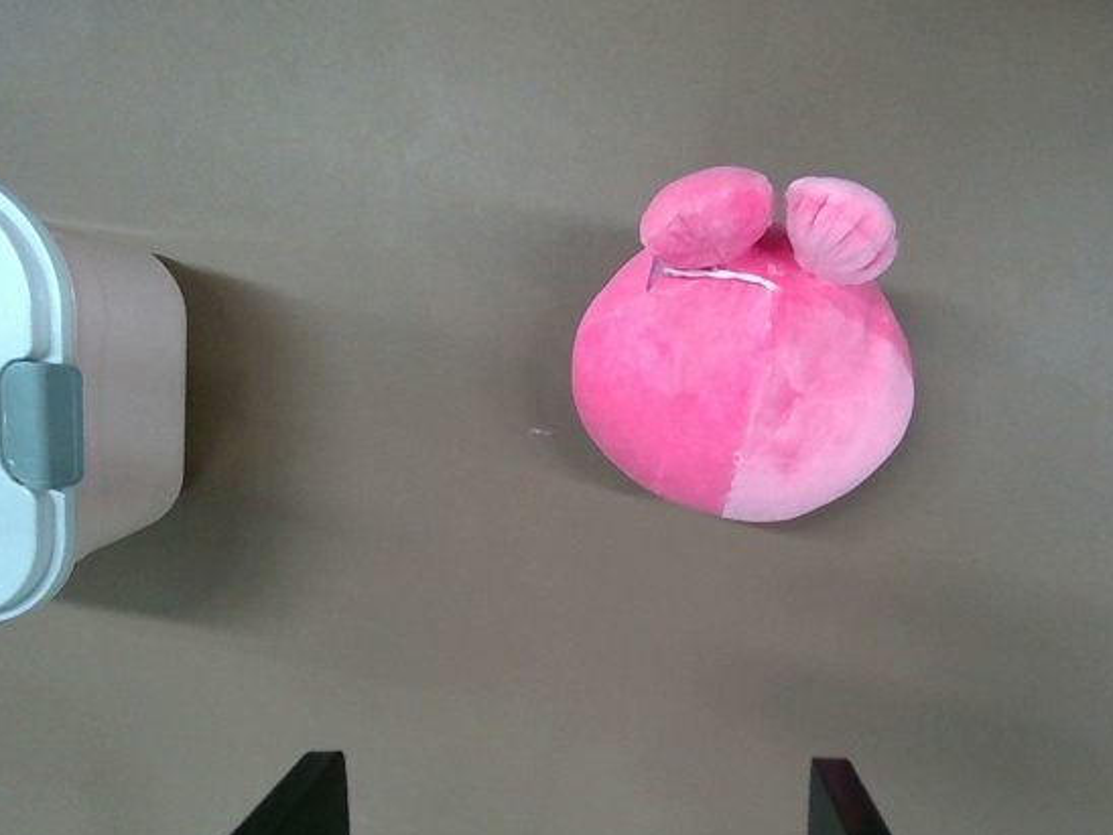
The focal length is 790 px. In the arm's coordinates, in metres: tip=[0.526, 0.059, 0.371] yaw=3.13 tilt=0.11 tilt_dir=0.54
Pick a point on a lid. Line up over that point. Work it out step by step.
Lid: pixel (31, 374)
Where the gripper would land: (670, 483)
Error right in the picture ≈ -0.304 m
Error up in the picture ≈ 0.079 m
Picture right, in the arm's axes = (cos(yaw), sin(yaw)) = (cos(3.13), sin(3.13)) = (-1.000, 0.012)
Picture up, in the arm's axes = (-sin(yaw), cos(yaw)) = (-0.012, -1.000)
Move = error right × picture right + error up × picture up = -0.304 × (-1.000, 0.012) + 0.079 × (-0.012, -1.000) = (0.303, -0.083) m
New position = tip + move = (0.526, 0.059) + (0.303, -0.083) = (0.829, -0.024) m
Length of the move = √(0.303² + (-0.083)²) = 0.314 m
Lined up before the move (within 0.02 m)? 0.314 ≥ 0.02, so no
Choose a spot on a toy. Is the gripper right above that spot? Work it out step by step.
Toy: pixel (744, 366)
Where the gripper would land: (670, 483)
Error right in the picture ≈ 0.042 m
Error up in the picture ≈ 0.079 m
Picture right, in the arm's axes = (cos(yaw), sin(yaw)) = (cos(3.13), sin(3.13)) = (-1.000, 0.012)
Picture up, in the arm's axes = (-sin(yaw), cos(yaw)) = (-0.012, -1.000)
Move = error right × picture right + error up × picture up = 0.042 × (-1.000, 0.012) + 0.079 × (-0.012, -1.000) = (-0.043, -0.078) m
New position = tip + move = (0.526, 0.059) + (-0.043, -0.078) = (0.483, -0.019) m
Length of the move = √((-0.043)² + (-0.078)²) = 0.089 m
Lined up (within 0.02 m)? 0.089 ≥ 0.02, so no
